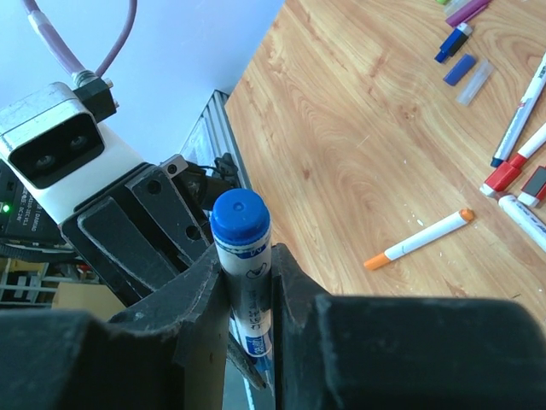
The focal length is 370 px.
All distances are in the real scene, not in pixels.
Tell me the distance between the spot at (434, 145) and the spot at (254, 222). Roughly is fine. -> Close to 335 mm.
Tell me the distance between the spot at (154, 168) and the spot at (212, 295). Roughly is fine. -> Close to 126 mm.
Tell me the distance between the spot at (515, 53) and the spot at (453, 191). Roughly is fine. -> Close to 131 mm.
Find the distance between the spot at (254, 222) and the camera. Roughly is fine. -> Close to 89 mm.
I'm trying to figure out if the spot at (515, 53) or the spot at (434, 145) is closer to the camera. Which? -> The spot at (515, 53) is closest.
